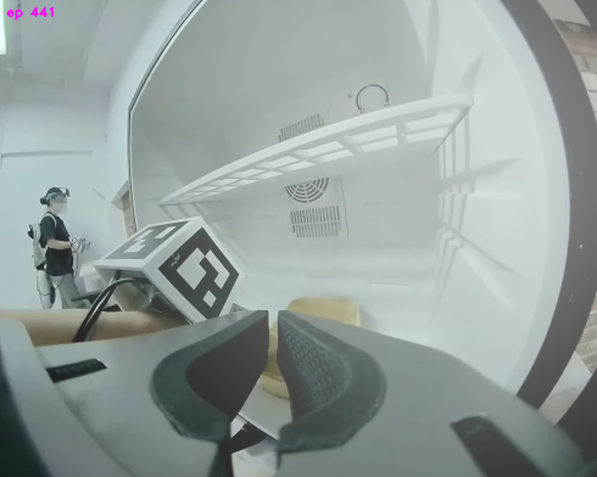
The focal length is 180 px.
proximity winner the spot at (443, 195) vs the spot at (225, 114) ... the spot at (443, 195)
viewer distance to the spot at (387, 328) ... 11.4 inches
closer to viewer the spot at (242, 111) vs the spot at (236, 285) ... the spot at (236, 285)
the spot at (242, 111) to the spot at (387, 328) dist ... 17.0 inches
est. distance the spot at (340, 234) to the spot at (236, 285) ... 7.4 inches
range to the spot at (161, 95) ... 6.3 inches
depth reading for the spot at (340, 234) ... 11.2 inches
